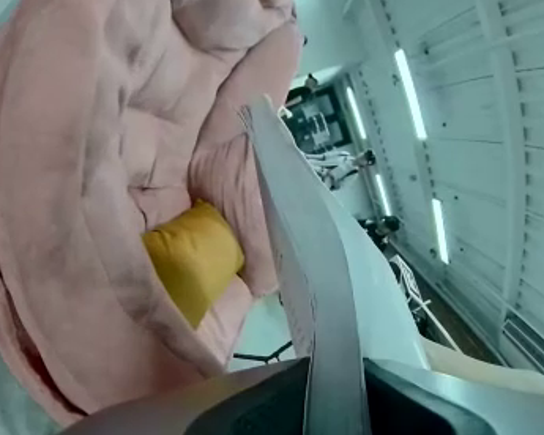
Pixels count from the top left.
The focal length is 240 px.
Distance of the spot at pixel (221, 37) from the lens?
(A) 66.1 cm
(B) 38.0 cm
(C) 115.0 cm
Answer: (B)
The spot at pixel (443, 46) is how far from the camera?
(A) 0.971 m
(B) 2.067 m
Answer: (B)
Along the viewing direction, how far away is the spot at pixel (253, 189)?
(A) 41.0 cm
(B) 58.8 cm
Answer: (B)
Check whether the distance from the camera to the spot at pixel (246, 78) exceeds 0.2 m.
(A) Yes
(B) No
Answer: (A)
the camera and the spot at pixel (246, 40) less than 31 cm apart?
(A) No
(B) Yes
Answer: (A)
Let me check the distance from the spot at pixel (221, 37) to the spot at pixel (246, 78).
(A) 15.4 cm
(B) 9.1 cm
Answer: (A)
